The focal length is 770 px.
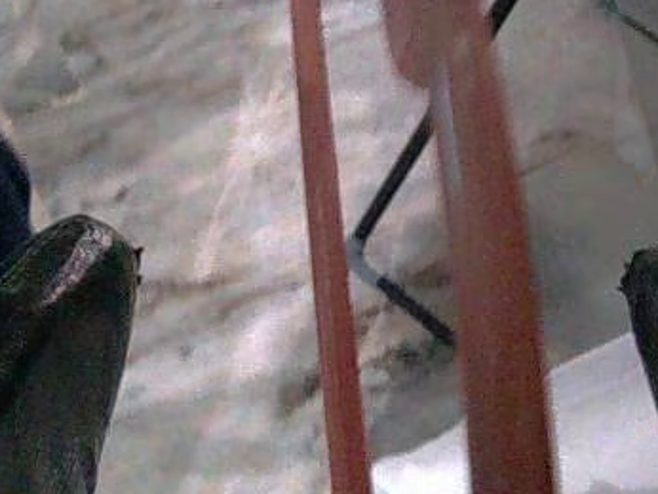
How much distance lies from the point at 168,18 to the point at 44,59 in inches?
6.28

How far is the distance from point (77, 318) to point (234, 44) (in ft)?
3.01

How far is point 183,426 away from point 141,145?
32.5 cm

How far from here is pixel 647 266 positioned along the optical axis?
9.9 centimetres

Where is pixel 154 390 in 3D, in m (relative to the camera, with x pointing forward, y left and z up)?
(0.736, 0.166, -0.137)

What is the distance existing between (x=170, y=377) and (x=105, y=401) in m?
0.67

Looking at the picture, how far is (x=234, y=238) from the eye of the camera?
0.83m

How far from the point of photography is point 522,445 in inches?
2.72

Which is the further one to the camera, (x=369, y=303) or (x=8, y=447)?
(x=369, y=303)

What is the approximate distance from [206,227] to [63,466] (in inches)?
29.97

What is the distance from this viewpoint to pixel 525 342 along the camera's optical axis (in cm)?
7.2

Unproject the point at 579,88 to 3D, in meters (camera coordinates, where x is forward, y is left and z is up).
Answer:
(1.002, -0.327, 0.207)

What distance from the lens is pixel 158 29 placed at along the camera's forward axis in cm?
94.4

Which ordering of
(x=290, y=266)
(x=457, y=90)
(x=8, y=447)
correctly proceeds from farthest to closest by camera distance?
(x=290, y=266) > (x=457, y=90) > (x=8, y=447)

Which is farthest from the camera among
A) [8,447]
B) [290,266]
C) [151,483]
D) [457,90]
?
[290,266]

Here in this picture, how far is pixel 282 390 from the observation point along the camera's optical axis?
2.480ft

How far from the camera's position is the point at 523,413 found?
7.0 cm

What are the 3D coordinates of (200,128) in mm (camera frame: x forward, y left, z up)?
(889, 148, 137)

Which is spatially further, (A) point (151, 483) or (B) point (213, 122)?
(B) point (213, 122)

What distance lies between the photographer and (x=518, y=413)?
0.229ft

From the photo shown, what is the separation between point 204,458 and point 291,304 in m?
0.18

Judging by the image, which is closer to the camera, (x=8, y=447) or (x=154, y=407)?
(x=8, y=447)

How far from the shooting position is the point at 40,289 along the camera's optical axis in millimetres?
75
